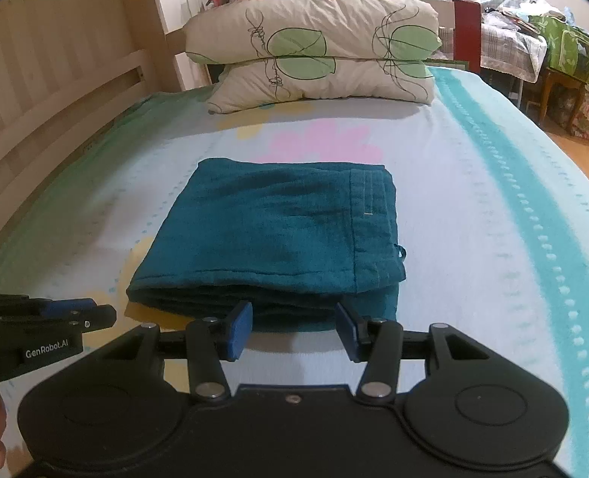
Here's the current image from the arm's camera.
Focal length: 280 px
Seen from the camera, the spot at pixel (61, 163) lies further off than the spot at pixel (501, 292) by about 39.5 cm.
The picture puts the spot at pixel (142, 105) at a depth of 91.8 cm.
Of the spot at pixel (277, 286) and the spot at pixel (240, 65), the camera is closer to the spot at pixel (277, 286).
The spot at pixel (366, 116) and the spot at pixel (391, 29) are 20.1 cm apart.
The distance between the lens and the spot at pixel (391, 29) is 42.9 cm.
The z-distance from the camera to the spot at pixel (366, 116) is 52.6 cm.
